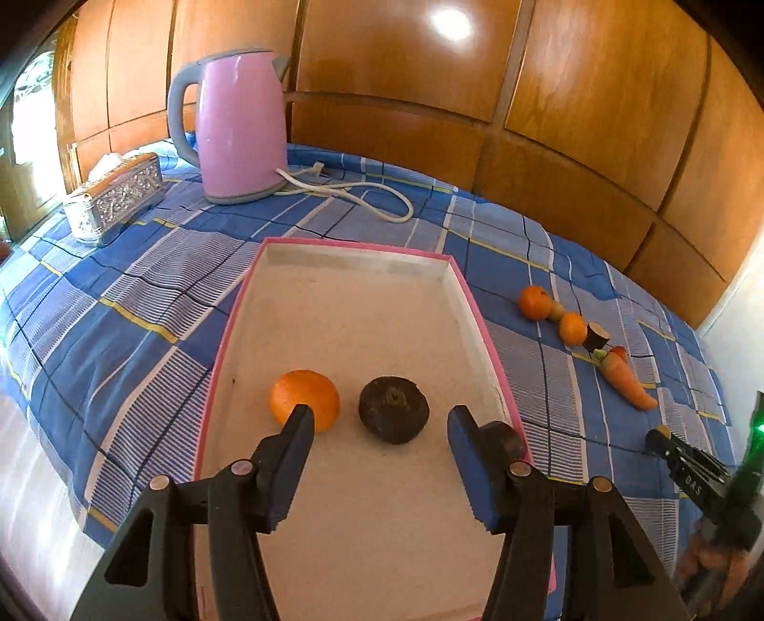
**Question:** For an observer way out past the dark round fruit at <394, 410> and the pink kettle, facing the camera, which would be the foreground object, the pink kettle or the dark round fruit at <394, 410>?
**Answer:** The pink kettle

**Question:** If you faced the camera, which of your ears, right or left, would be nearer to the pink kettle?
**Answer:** Right

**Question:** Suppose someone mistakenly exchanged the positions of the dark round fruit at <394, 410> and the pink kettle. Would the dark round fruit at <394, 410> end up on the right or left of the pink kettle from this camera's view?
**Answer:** Left

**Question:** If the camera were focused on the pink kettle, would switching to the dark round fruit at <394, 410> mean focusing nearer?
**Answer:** Yes

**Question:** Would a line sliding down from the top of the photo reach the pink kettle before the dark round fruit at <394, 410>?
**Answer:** Yes

